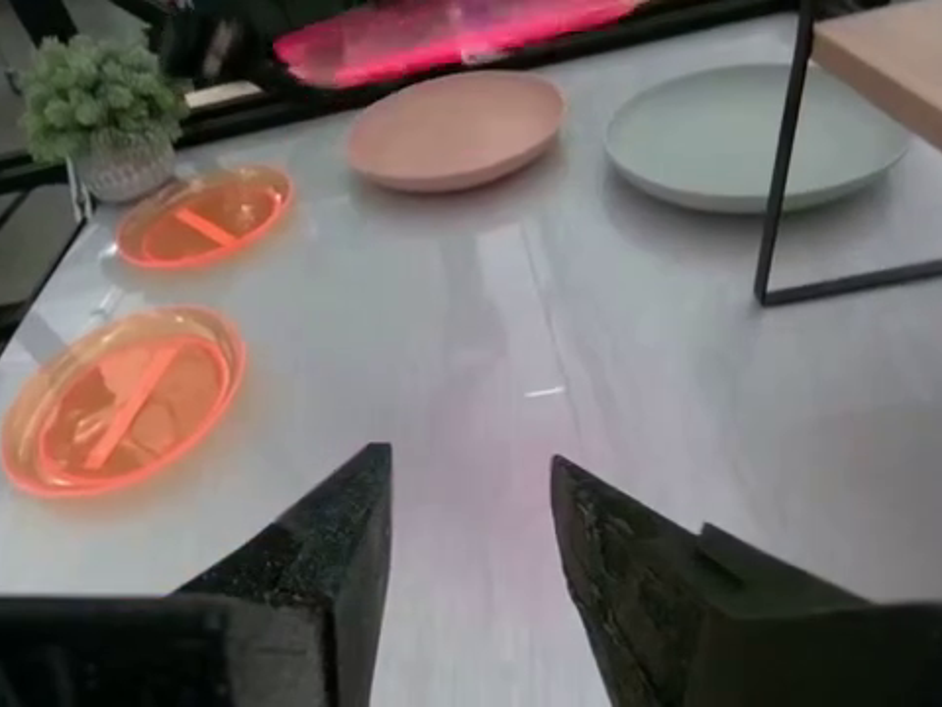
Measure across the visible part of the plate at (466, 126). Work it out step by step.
Actual span ≈ 18.7 cm
Edges: (348, 156), (564, 108)
Apparent span = √((564 - 348)² + (156 - 108)²) = 221 px
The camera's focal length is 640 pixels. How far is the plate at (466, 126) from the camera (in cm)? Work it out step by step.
Distance = focal length · actual span / apparent span = 640 · 18.7 / 221 = 54.2 cm
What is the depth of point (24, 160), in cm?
75.0
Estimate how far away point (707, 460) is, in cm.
29.5
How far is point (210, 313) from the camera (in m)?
0.452
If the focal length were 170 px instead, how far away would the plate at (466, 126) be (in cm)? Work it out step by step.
Distance = focal length · actual span / apparent span = 170 · 18.7 / 221 = 14.4 cm
